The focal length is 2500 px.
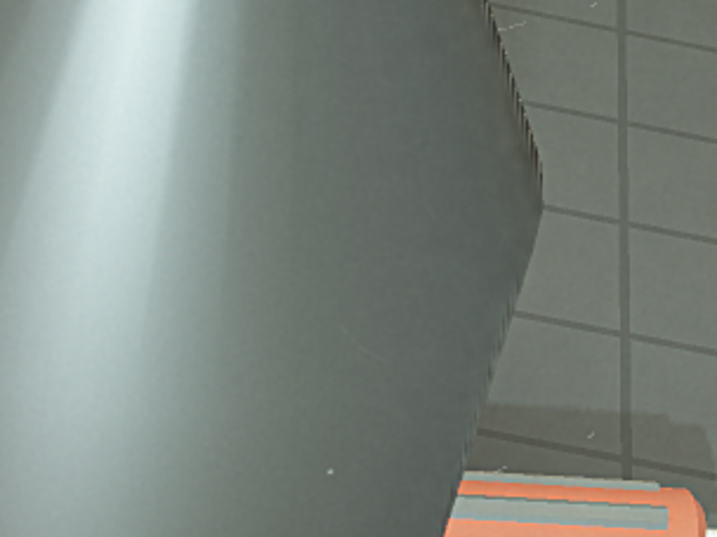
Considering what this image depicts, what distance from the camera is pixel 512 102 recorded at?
0.259 meters

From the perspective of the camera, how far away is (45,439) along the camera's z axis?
233mm

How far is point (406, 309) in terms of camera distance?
24.0cm

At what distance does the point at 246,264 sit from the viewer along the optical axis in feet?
0.753

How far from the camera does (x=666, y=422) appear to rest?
59.5cm

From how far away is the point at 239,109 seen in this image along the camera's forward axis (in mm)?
226
